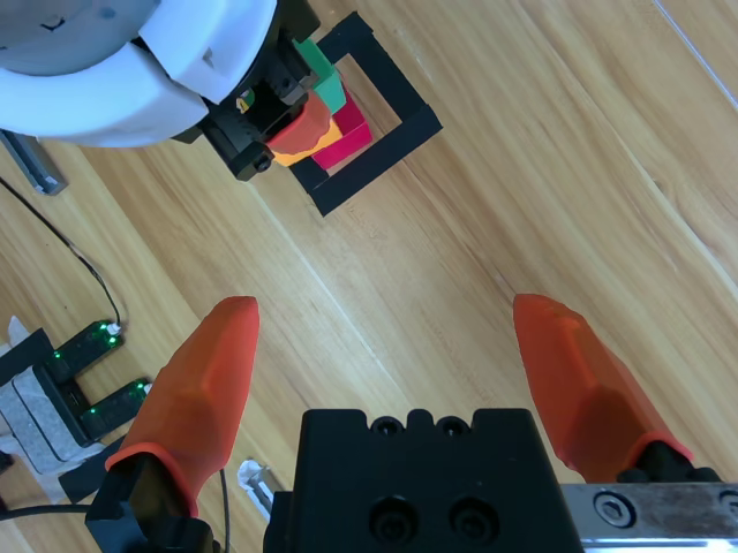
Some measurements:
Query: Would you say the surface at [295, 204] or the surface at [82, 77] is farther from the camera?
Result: surface at [295, 204]
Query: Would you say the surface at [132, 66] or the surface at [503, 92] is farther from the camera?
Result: surface at [503, 92]
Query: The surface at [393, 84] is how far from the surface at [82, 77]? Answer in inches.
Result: 9.7
